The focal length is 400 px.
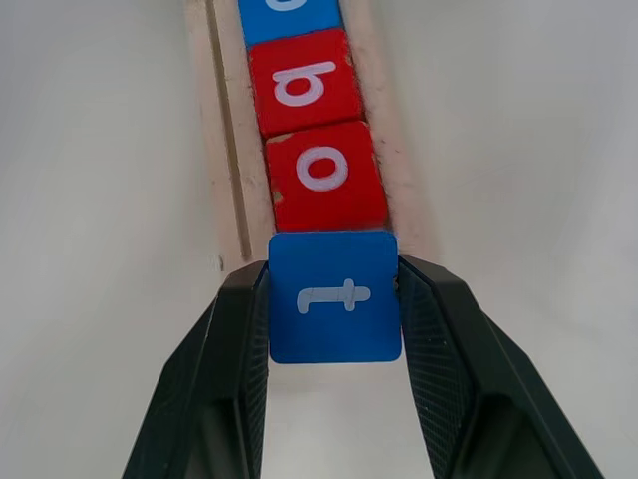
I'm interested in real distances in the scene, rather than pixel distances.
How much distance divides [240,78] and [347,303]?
78 millimetres

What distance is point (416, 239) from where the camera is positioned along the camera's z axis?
4.70 inches

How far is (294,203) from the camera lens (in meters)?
0.110

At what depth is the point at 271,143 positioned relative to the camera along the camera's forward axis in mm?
111

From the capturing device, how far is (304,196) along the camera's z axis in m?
0.110

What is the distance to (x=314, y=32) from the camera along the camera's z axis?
0.115 m

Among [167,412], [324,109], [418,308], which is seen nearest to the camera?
[167,412]

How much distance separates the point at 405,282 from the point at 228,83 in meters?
0.082

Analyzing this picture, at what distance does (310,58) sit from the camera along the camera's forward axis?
11.4cm

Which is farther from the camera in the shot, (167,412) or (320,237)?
(320,237)

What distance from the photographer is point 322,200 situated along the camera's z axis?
11.0cm

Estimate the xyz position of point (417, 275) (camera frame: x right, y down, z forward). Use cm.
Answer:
(2.2, 0.8, 8.5)

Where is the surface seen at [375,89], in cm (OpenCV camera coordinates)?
(1.9, -4.7, 12.2)

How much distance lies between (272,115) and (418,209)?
0.056 metres

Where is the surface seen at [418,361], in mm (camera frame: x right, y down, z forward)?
(23, 26, 85)

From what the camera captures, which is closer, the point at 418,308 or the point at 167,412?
the point at 167,412

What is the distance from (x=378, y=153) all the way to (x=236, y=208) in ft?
0.149

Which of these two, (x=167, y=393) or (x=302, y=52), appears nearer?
(x=167, y=393)

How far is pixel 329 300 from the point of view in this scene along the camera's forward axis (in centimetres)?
9.2

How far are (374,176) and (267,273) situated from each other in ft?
0.133

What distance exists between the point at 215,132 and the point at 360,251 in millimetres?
61

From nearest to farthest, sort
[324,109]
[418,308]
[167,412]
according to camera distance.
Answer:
[167,412], [418,308], [324,109]

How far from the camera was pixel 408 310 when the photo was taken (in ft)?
0.291
